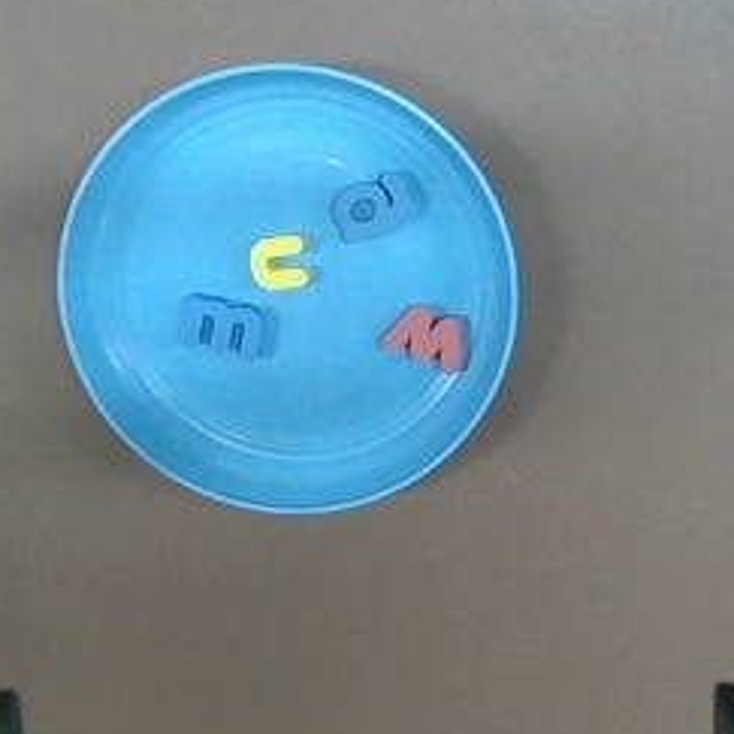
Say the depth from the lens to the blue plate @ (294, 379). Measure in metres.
~0.526 metres.
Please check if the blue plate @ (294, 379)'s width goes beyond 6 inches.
Yes.
